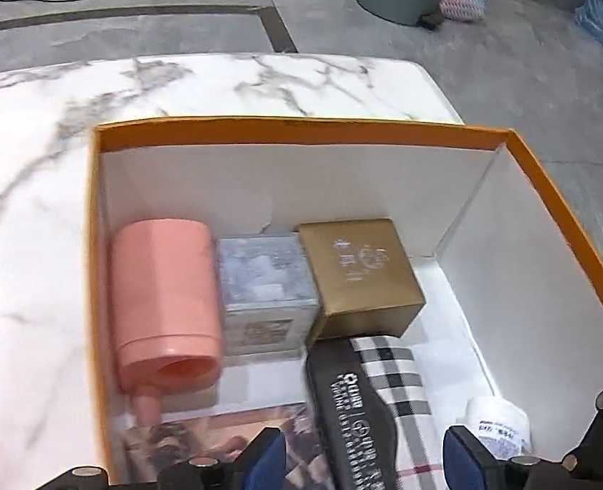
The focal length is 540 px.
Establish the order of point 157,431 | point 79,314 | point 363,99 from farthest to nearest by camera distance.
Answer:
point 363,99
point 79,314
point 157,431

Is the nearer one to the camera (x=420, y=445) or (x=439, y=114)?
(x=420, y=445)

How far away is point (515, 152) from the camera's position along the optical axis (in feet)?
0.90

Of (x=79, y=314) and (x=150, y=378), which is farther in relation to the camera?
(x=79, y=314)

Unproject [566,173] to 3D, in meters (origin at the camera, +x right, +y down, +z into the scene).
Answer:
(0.659, -0.197, 1.228)

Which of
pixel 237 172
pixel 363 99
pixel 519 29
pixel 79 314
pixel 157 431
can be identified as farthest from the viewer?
pixel 519 29

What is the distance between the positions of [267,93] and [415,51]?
3.738 feet

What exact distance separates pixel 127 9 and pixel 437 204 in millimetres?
1290

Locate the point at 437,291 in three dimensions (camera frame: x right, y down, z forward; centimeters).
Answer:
(8.8, 2.9, 33.9)

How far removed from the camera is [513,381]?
0.28 meters

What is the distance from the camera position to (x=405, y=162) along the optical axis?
0.903 ft

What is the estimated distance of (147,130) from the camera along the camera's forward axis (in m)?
0.22

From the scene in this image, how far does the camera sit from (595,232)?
1.10 m

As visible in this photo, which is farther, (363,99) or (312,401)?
(363,99)

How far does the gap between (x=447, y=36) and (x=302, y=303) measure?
1.55 m

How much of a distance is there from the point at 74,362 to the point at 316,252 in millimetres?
142

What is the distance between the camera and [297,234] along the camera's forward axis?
11.25 inches

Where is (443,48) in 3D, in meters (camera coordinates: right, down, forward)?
(0.407, -0.601, 1.498)

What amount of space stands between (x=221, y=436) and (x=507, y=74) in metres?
1.55

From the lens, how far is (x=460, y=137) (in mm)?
270

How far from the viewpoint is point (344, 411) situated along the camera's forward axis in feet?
0.82

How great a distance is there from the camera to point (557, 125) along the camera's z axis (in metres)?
1.38

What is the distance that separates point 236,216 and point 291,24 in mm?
1260
